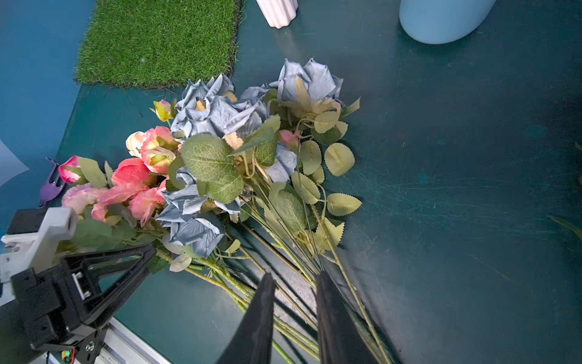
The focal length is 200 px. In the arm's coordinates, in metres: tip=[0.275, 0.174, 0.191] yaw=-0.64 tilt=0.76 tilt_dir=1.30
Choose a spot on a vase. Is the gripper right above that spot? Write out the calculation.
Vase: pixel (437, 21)
Going straight down, the gripper lands at: (336, 249)
Error right in the picture ≈ 0.129 m
Error up in the picture ≈ 0.239 m
Picture right, in the arm's axes = (cos(yaw), sin(yaw)) = (cos(-0.64), sin(-0.64)) = (0.802, -0.597)
Picture up, in the arm's axes = (-sin(yaw), cos(yaw)) = (0.597, 0.802)
Move = error right × picture right + error up × picture up = 0.129 × (0.802, -0.597) + 0.239 × (0.597, 0.802) = (0.246, 0.115) m
Goal = tip + move = (0.275, 0.174) + (0.246, 0.115) = (0.521, 0.289) m
Distance to move = √(0.246² + 0.115²) = 0.272 m
Lined up (within 0.02 m)? 0.272 ≥ 0.02, so no
